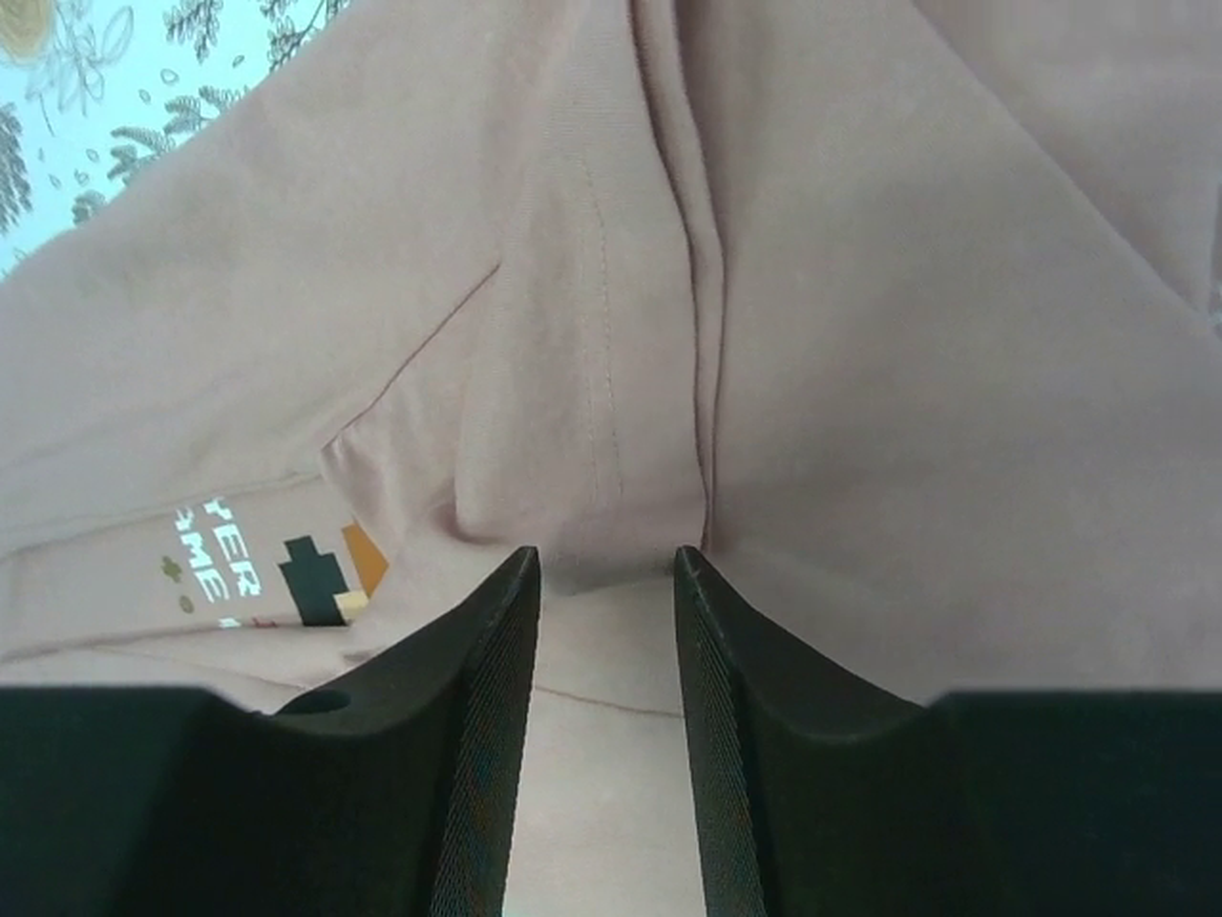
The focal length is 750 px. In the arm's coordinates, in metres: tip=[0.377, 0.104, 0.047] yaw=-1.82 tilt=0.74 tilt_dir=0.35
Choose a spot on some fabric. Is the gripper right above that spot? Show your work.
Fabric: pixel (821, 295)
Going straight down, the gripper lands at: (654, 525)
Error right in the picture ≈ 0.032 m
Error up in the picture ≈ 0.052 m
Picture right, in the arm's axes = (cos(yaw), sin(yaw)) = (cos(-1.82), sin(-1.82)) = (-0.247, -0.969)
Picture up, in the arm's axes = (-sin(yaw), cos(yaw)) = (0.969, -0.247)
Move = error right · picture right + error up · picture up = 0.032 · (-0.247, -0.969) + 0.052 · (0.969, -0.247) = (0.042, -0.044) m
New position = tip + move = (0.377, 0.104) + (0.042, -0.044) = (0.419, 0.060) m
Length of the move = √(0.042² + (-0.044)²) = 0.061 m
Lined up (within 0.02 m)? 0.061 ≥ 0.02, so no
